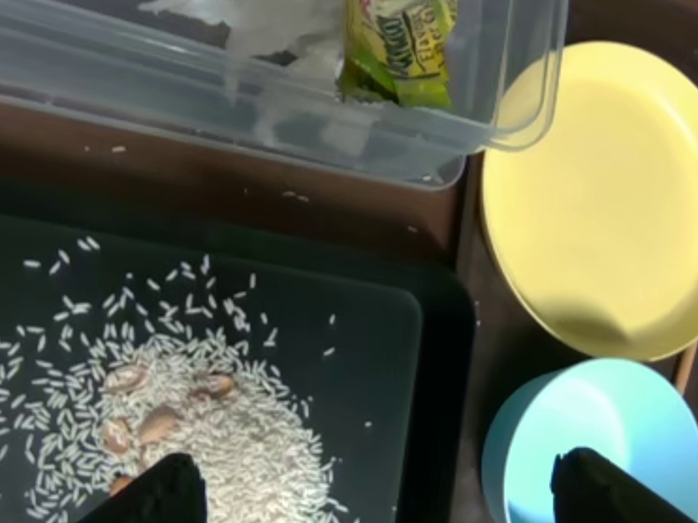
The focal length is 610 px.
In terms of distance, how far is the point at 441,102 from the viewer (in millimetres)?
222

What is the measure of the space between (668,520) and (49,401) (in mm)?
265

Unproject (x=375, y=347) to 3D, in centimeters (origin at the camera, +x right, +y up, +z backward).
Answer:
(1.4, -4.4, -31.4)

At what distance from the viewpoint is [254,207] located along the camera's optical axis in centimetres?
30.5

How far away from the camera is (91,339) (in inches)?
10.91

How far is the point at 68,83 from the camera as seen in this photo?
0.884ft

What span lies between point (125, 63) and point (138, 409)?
0.149 m

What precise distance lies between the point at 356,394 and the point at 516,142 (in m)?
0.149

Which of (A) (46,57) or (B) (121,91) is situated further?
(B) (121,91)

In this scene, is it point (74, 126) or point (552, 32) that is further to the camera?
point (74, 126)

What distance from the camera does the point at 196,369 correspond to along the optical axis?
0.943 ft

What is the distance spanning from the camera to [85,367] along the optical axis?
0.903 feet

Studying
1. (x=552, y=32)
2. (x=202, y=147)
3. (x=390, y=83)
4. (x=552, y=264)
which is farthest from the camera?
(x=552, y=264)

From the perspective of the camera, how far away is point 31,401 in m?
0.268

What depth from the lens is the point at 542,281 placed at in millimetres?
341

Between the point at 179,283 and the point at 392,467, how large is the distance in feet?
0.461

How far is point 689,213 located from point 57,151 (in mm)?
357

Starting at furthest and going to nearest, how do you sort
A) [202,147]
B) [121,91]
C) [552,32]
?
[202,147], [121,91], [552,32]

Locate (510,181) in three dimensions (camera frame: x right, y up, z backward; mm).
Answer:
(91, 45, -340)

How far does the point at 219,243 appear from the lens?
28.9 cm

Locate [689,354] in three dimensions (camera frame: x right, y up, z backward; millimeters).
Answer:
(208, -57, -363)

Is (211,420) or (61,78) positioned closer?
(61,78)

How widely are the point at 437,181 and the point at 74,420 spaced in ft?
0.693
